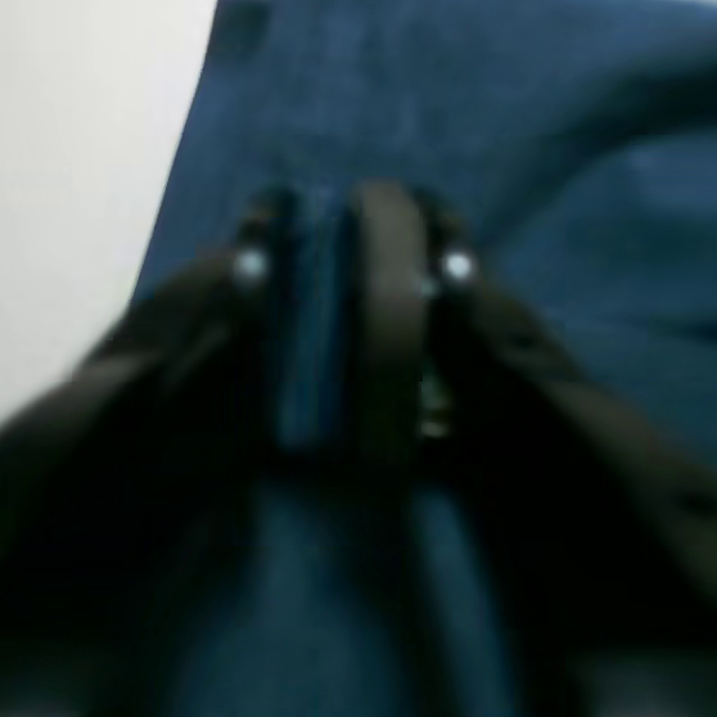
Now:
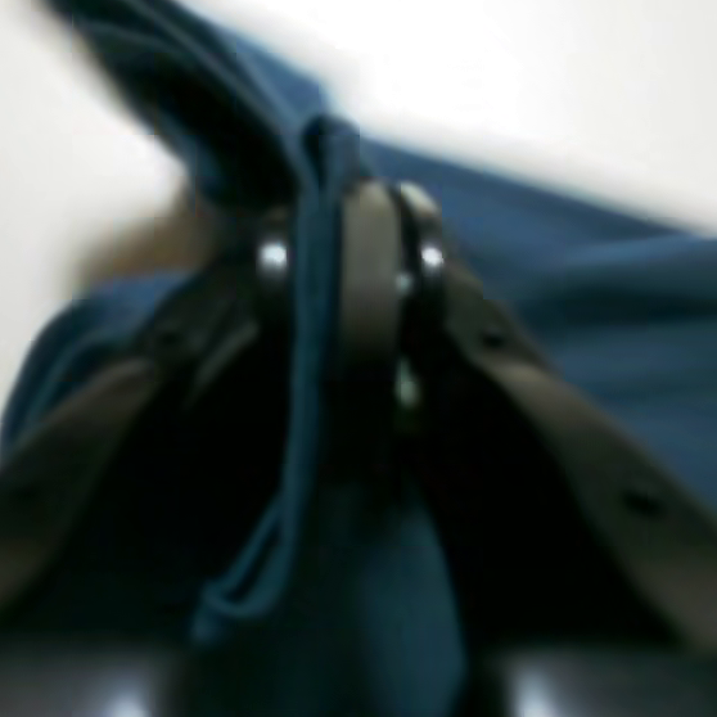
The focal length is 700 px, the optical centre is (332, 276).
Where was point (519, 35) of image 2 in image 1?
out of view
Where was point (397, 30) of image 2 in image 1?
out of view
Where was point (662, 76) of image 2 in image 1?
out of view
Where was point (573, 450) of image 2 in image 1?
on the gripper
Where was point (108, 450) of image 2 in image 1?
on the gripper
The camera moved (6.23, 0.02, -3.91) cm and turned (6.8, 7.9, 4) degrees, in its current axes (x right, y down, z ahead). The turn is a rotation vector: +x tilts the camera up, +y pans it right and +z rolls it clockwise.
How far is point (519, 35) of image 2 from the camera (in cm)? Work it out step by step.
Match in image 1: out of view, so can't triangulate
Estimated depth ≈ 24.1 cm
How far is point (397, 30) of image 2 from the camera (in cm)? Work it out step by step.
Match in image 1: out of view, so can't triangulate
Estimated depth ≈ 24.2 cm
